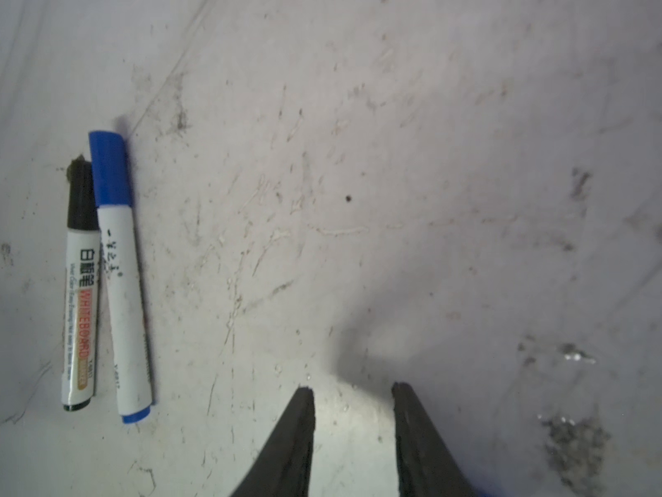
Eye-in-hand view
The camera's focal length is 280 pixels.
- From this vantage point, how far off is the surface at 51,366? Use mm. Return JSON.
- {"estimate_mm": 211}
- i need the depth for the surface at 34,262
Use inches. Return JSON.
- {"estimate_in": 8.3}
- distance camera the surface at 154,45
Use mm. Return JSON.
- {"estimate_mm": 136}
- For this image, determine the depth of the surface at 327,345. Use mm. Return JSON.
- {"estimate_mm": 108}
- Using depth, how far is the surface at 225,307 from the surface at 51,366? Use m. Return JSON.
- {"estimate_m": 0.175}
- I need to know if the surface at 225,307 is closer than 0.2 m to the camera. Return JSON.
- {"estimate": true}
